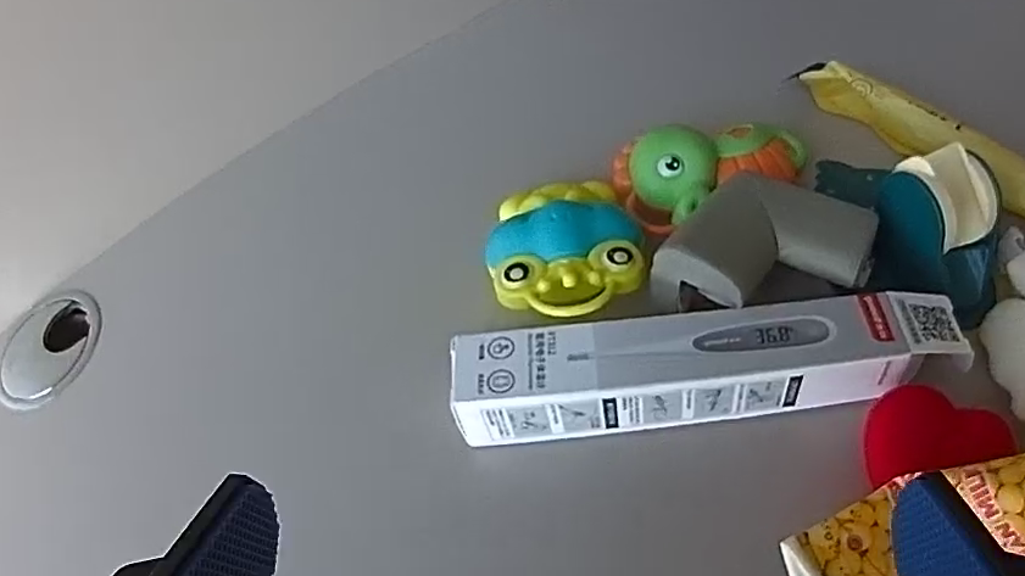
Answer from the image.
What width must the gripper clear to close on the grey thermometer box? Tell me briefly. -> Probably around 3.4 cm.
